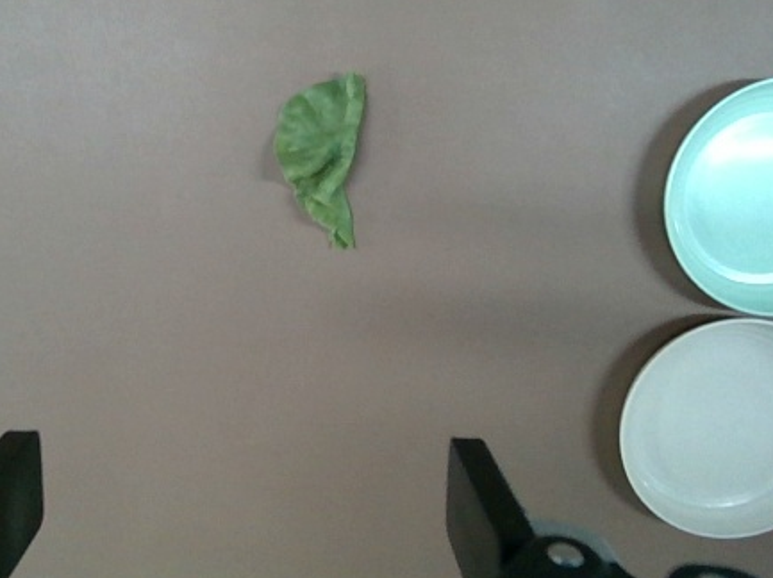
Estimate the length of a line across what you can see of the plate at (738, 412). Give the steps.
True span ≈ 19.4 cm
Edge pixels: (735, 320), (735, 536)
Span in the image = 536 − 320 = 216 px
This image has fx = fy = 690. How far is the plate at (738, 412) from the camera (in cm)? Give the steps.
Depth = focal length × true span ÷ span in the image = 690 × 19.4 ÷ 216 = 62.0 cm
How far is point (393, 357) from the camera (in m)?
0.608
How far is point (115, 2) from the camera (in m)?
0.572
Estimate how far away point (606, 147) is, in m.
0.584
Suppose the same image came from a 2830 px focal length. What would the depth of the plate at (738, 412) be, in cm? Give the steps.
Depth = focal length × true span ÷ span in the image = 2830 × 19.4 ÷ 216 = 254.2 cm
